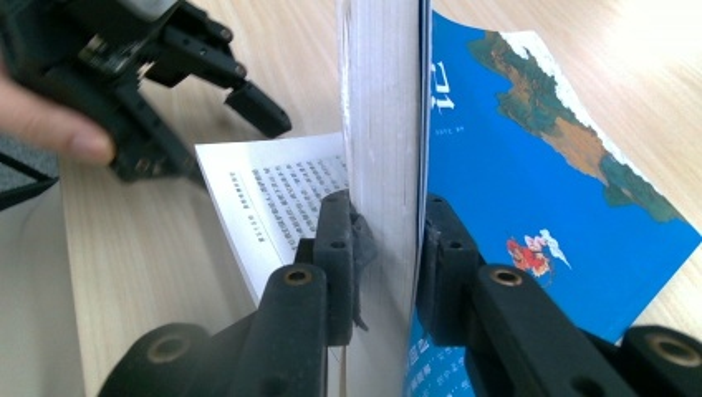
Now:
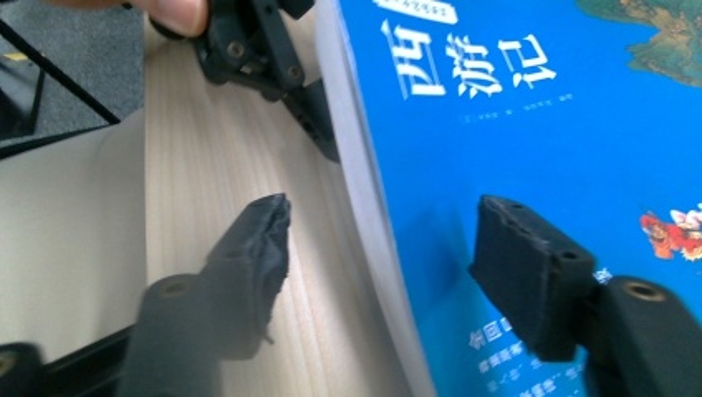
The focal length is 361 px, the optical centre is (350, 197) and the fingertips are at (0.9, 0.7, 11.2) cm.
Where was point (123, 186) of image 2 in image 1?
[52, 262]
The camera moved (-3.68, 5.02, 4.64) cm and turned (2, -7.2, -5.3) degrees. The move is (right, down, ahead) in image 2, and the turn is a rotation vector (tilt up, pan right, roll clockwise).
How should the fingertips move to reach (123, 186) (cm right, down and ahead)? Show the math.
In image 1: (52, 262)
Lens distortion: small
With the camera's turn undone = (52, 262) rotated by (-2, 7.2, 5.3) degrees = (115, 245)
Disparity in y = 245 − 186 = 59 px
Pixels from centre = 245 − 197 = 48 px
Depth = (focal length × move down − pixels from centre × move ahead) ÷ disparity = (361 × 5.02 − 48 × 4.64) ÷ 59 = (1812.22 − 222.72) ÷ 59 = 1589.5 ÷ 59 = 26.9 cm
Right of the camera ≈ -17.1 cm
Down from the camera ≈ -0.9 cm
Offset = (right, down, depth) − fingertips = (-17.1, -0.9, 26.9) − (0.9, 0.7, 11.2) = (-18.0, -1.6, 15.7) cm
Between the fingers? no
